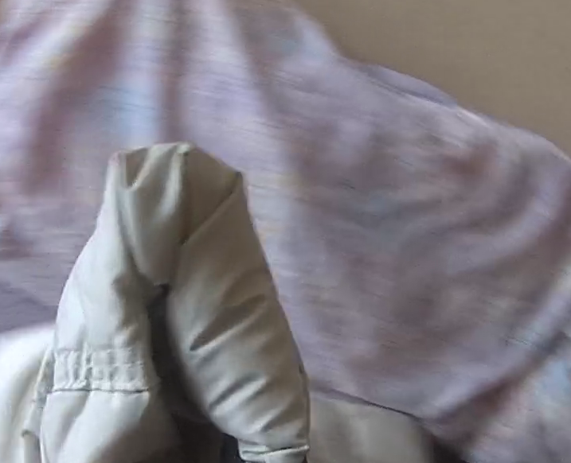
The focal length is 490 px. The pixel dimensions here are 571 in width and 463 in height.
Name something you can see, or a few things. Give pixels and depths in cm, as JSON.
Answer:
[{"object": "rumpled pink-and-white duvet", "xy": [346, 191], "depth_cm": 37.1}]

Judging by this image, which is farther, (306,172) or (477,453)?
(477,453)

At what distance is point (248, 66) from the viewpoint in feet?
1.171

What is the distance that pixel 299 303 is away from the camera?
38.5cm

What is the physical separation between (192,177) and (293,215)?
26.8 cm

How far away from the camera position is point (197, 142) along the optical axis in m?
0.365

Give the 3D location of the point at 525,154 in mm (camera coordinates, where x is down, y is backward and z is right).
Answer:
(-75, -394, 209)

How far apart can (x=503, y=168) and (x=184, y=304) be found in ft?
1.195

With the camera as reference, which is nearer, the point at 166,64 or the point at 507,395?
the point at 166,64

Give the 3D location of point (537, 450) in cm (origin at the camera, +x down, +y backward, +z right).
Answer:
(21.9, -43.3, 27.3)

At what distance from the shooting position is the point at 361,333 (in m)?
0.389

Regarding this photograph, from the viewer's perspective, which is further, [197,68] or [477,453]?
[477,453]

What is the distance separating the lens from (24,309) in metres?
0.354

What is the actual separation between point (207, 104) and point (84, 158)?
10.8 centimetres

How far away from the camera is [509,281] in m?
0.412

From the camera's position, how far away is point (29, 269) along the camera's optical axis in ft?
1.224

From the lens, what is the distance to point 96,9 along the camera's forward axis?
354 millimetres

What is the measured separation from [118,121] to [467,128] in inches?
11.06
